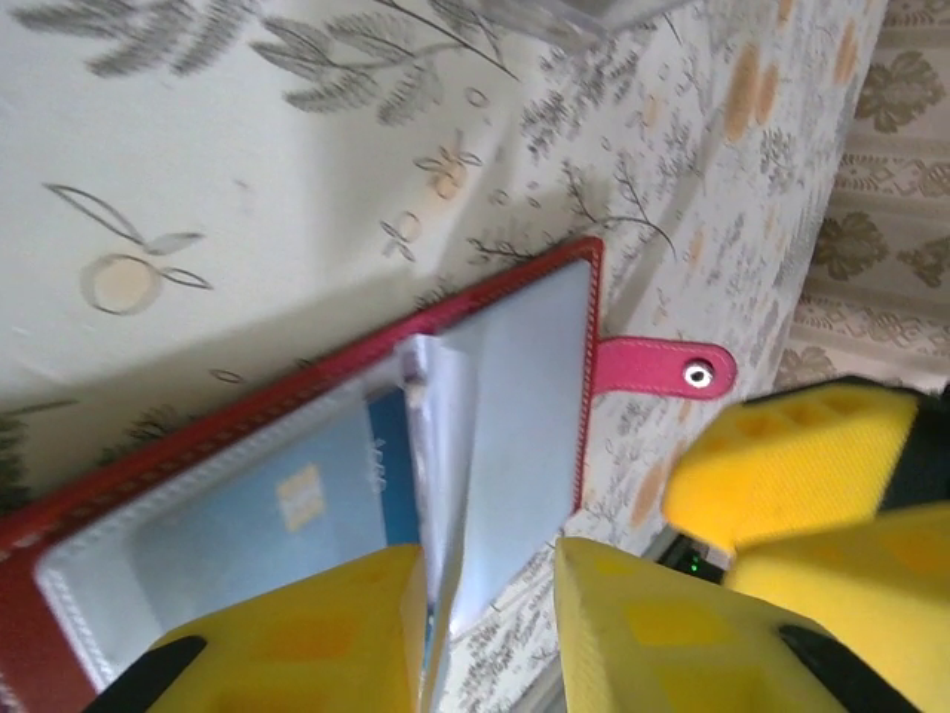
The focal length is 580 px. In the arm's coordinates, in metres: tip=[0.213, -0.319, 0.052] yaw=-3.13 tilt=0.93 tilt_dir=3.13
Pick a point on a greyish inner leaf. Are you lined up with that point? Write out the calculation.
Greyish inner leaf: pixel (434, 446)
Spot straight below the gripper: (356, 494)
Gap right in the image ≈ 0.023 m
Gap up in the image ≈ -0.002 m
Image right, in the arm's axes = (cos(yaw), sin(yaw)) = (cos(-3.13), sin(-3.13)) = (-1.000, -0.012)
Image up, in the arm's axes = (-sin(yaw), cos(yaw)) = (0.012, -1.000)
Move = gap right × image right + gap up × image up = 0.023 × (-1.000, -0.012) + (-0.002) × (0.012, -1.000) = (-0.023, 0.002) m
Target = tip + move = (0.213, -0.319) + (-0.023, 0.002) = (0.190, -0.317) m
Length of the move = √((-0.023)² + 0.002²) = 0.023 m
Lined up (within 0.02 m)? 0.023 ≥ 0.02, so no
